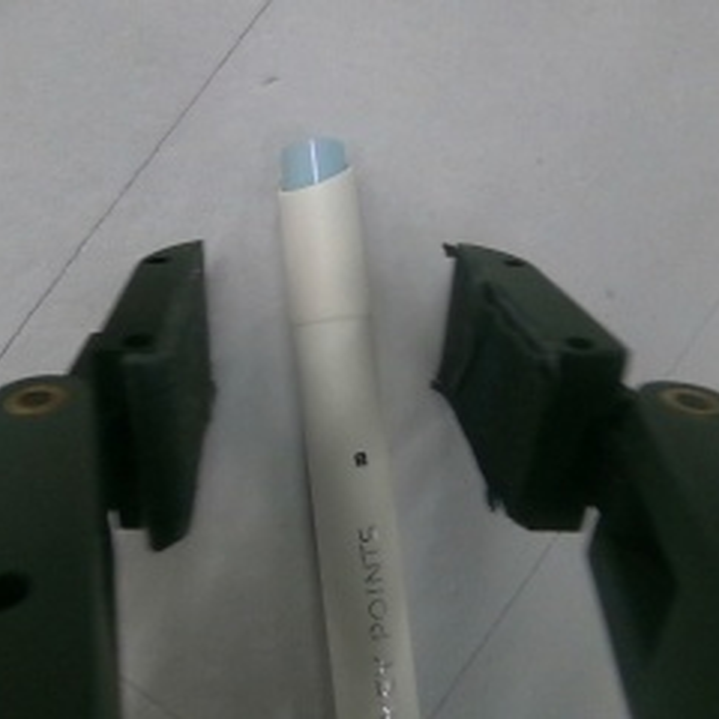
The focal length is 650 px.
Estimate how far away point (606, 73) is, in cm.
11.1
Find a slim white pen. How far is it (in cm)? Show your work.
Position in the image: (349, 453)
Endpoints: (306, 435), (381, 426)
Apparent size = √((381 - 306)² + (435 - 426)²) = 76 px
Physical size ≈ 1.1 cm
Distance = focal length · physical size / apparent size = 650 · 1.1 / 76 = 9.4 cm
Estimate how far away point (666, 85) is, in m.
0.111
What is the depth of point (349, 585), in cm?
9.6
